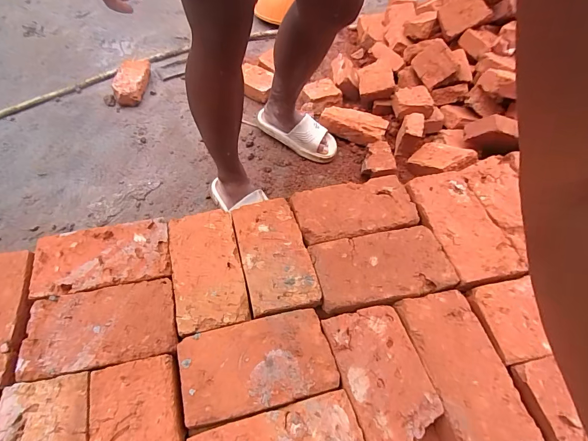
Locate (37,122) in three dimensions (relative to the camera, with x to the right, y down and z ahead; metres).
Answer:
(-0.881, -0.337, 1.071)

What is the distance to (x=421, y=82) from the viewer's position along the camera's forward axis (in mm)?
1151

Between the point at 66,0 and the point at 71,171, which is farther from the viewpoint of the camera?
the point at 66,0

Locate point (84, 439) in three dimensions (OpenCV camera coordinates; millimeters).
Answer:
(-239, 250, 361)

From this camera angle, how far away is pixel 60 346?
40.8cm

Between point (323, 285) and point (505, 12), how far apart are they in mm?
1242

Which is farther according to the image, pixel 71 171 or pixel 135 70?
pixel 135 70

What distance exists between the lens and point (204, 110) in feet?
2.142

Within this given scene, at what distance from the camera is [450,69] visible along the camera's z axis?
1.122m

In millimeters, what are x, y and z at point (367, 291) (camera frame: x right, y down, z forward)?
(101, 100, 487)

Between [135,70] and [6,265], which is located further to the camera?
[135,70]

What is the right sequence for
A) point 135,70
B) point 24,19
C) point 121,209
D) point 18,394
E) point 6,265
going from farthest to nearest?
1. point 24,19
2. point 135,70
3. point 121,209
4. point 6,265
5. point 18,394

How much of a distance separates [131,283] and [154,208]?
487 mm

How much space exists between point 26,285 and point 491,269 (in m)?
0.672

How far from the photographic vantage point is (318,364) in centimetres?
43.3

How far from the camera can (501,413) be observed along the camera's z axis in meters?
0.431

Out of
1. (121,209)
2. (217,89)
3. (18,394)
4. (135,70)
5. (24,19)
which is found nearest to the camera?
(18,394)

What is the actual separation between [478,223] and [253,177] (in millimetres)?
607

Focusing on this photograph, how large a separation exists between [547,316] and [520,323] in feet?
0.871

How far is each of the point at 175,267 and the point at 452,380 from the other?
0.396 m

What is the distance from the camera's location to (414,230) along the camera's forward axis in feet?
1.823

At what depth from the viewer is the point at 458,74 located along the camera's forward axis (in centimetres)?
113.0

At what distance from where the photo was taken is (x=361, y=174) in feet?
3.389
